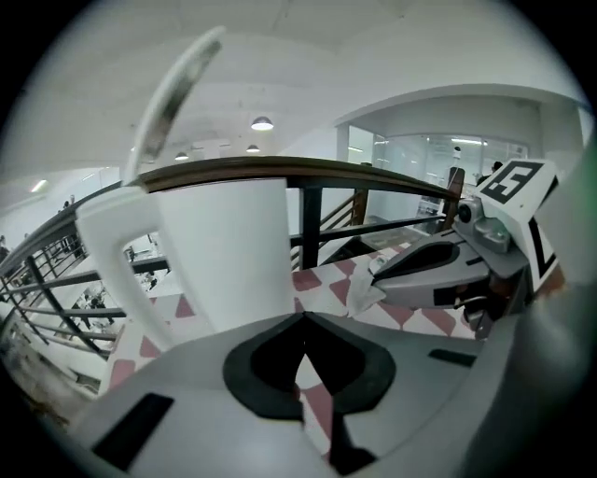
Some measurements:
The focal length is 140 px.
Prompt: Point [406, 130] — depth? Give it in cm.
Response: Roughly 225.3 cm.

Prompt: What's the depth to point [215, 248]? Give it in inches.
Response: Roughly 3.8 in.

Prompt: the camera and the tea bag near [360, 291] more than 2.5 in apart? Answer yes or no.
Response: Yes.

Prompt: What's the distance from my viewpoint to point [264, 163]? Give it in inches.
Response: Roughly 11.7 in.

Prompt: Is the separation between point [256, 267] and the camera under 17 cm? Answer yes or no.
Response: Yes.

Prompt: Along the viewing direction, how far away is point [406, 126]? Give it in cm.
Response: Roughly 206.3 cm.

